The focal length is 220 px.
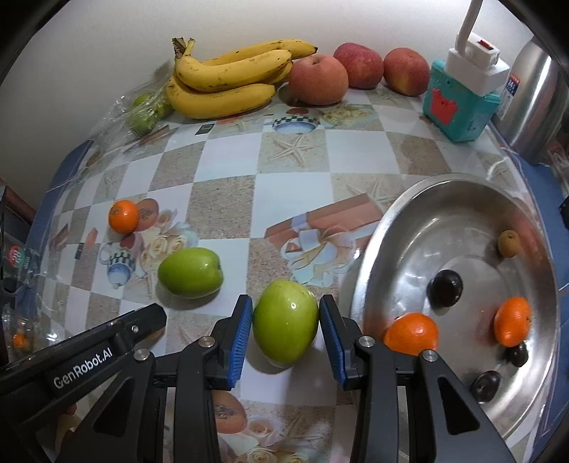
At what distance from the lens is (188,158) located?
22.0cm

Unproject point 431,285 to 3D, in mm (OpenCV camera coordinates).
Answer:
(112, 30, 136)

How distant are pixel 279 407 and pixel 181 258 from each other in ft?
0.408

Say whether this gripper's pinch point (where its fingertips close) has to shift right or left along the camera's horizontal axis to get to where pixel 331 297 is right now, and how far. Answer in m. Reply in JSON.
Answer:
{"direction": "right", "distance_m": 0.025}

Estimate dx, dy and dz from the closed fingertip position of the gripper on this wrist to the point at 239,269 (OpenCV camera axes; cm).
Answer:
(-3.5, -1.8, 3.5)

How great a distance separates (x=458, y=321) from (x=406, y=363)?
0.106m

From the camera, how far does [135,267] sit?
180 millimetres

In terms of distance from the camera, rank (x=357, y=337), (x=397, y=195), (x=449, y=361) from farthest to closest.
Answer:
(x=397, y=195), (x=449, y=361), (x=357, y=337)

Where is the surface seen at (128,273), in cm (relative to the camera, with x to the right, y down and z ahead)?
(-15.6, 2.9, 17.9)

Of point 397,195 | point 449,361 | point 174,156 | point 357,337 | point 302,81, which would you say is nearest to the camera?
point 357,337

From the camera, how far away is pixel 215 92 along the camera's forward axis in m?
0.224

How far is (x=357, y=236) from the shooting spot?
16.0cm

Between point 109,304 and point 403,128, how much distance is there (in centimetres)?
38.0

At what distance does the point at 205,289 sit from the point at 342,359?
0.337ft

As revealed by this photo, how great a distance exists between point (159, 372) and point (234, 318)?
42 millimetres

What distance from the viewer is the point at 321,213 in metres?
0.170

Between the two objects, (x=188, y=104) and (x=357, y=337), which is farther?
(x=188, y=104)

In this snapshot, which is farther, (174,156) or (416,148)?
(174,156)

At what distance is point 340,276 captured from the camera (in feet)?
0.494

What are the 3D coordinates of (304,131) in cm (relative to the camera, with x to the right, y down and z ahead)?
(2.3, -12.0, 20.9)

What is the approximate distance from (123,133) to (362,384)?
495 mm

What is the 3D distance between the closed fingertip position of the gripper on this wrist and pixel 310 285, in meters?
0.030

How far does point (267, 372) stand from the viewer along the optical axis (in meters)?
0.133

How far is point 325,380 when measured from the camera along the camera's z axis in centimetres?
12.5

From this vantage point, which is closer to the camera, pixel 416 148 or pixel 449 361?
pixel 449 361

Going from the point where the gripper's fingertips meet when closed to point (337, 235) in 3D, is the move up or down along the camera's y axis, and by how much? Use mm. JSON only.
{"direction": "up", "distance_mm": 44}

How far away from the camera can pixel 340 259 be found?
0.155 meters
